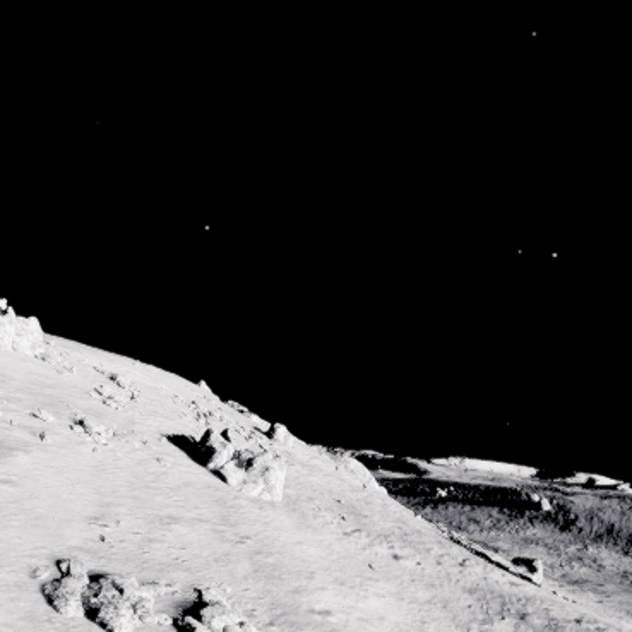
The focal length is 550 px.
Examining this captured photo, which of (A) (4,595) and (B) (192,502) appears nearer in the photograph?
(A) (4,595)

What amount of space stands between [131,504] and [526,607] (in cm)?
2212

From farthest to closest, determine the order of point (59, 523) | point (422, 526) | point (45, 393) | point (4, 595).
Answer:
point (422, 526)
point (45, 393)
point (59, 523)
point (4, 595)

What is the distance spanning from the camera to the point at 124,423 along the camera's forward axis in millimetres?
36179

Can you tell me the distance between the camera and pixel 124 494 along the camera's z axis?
81.3 feet

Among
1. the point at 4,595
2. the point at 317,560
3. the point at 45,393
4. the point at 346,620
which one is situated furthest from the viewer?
the point at 45,393

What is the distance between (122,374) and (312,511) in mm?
24944

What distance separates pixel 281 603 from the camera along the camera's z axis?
20.9 meters

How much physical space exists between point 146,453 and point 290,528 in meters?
9.71

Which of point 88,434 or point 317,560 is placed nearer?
point 317,560

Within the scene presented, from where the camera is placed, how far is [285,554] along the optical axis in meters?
26.4

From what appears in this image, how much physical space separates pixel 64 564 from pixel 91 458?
1159 centimetres

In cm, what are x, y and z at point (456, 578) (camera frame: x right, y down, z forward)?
(796, 1546, 3306)

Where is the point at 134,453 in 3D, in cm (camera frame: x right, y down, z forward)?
(-1091, 826, 3144)

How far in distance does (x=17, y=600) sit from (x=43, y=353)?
104ft

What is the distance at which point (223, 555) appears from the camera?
75.4 feet

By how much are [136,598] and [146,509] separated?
8642 millimetres

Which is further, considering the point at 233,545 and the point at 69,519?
the point at 233,545

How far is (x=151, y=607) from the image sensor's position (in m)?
15.9

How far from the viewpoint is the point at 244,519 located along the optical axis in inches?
1127

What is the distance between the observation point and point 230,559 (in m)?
22.9

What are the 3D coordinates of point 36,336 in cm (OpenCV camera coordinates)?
(-2337, 189, 4323)

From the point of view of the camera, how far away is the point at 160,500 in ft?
85.0
